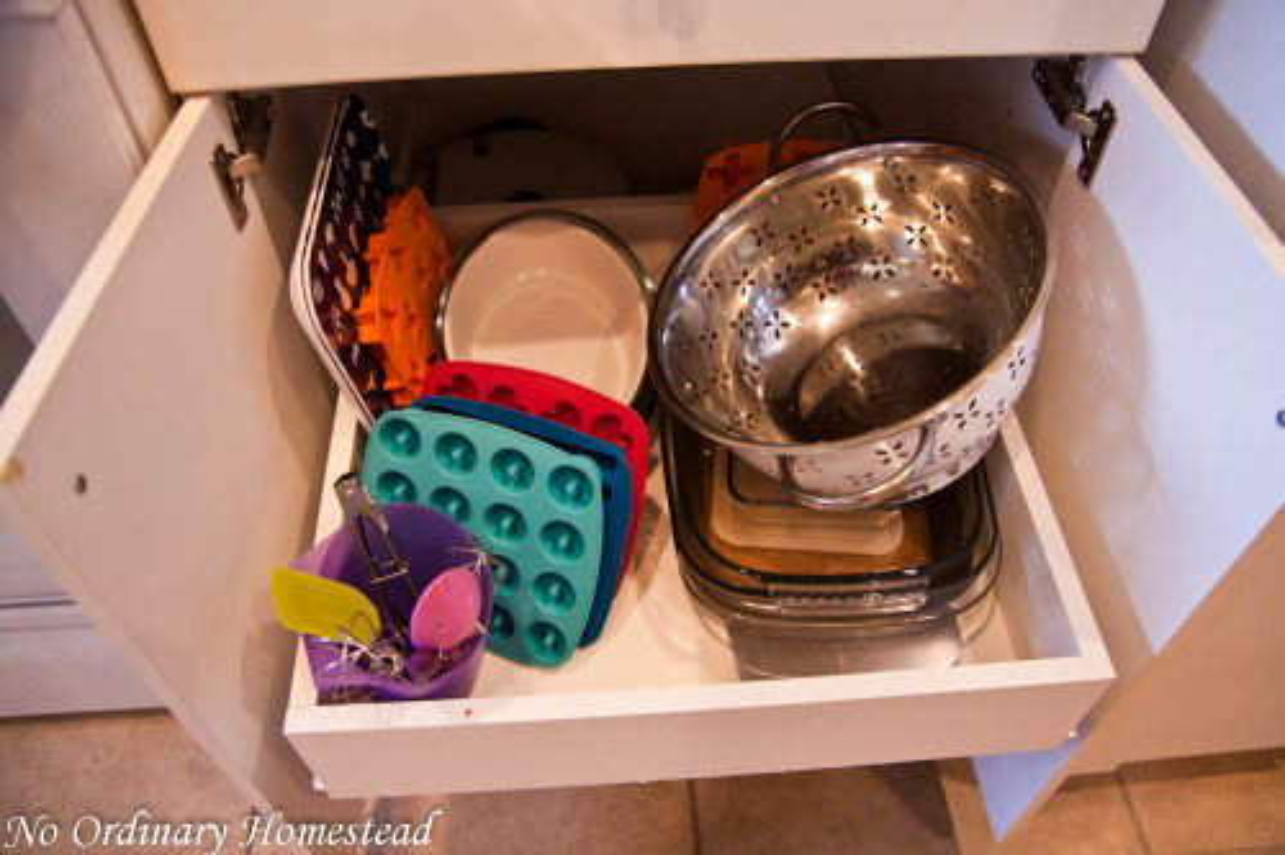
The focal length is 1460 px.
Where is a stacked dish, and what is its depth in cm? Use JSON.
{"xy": [833, 581], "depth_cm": 91.9}
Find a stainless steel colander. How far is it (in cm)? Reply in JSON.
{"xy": [859, 322], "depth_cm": 104.7}
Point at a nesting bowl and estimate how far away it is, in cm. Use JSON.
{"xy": [551, 304], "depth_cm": 112.7}
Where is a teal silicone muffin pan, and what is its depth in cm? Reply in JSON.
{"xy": [505, 519], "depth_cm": 90.5}
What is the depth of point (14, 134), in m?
0.843
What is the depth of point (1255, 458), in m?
0.788
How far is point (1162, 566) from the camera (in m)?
0.864
